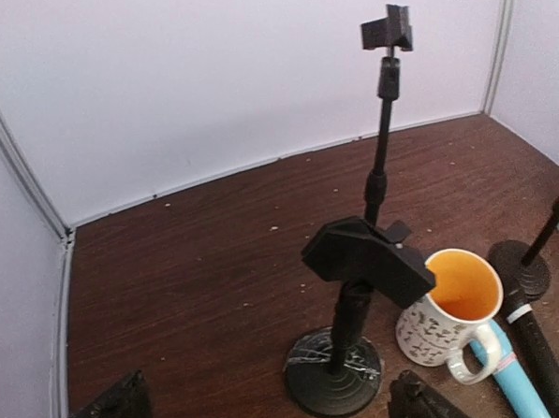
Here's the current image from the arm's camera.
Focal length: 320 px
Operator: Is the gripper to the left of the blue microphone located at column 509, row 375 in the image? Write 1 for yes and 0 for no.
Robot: 1
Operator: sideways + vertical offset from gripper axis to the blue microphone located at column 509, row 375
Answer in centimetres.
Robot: Go 27.3 cm right and 17.2 cm down.
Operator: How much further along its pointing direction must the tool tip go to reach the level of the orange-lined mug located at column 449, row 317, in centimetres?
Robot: 12.4 cm along the approach axis.
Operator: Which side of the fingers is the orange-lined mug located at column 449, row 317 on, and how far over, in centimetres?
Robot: About 15.9 cm right, I think.
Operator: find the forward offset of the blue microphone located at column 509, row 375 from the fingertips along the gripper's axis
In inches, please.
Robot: 4.2 in in the pointing direction.
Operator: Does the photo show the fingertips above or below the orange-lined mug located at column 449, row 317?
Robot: The fingertips appear below the orange-lined mug located at column 449, row 317 in the photo.
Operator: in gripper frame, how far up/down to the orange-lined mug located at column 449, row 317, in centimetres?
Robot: Move 8.4 cm down.
